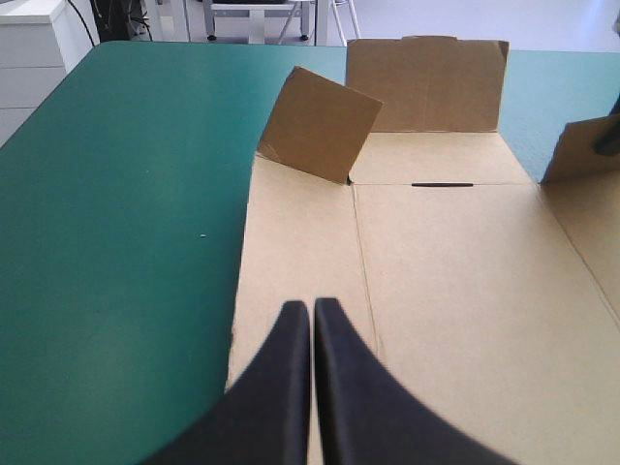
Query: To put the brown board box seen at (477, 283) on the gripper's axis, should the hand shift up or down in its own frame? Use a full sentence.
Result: For pointing at the brown board box seen at (477, 283), the required vertical shift in the tool frame is down.
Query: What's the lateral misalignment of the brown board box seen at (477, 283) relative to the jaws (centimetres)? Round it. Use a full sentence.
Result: With respect to the gripper tips, the lateral displacement of the brown board box seen at (477, 283) is 13 cm right.
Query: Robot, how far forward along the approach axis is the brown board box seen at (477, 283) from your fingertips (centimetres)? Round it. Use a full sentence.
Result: The forward offset of the brown board box seen at (477, 283) from the gripper's fingertips along the gripper's axis is 22 cm.
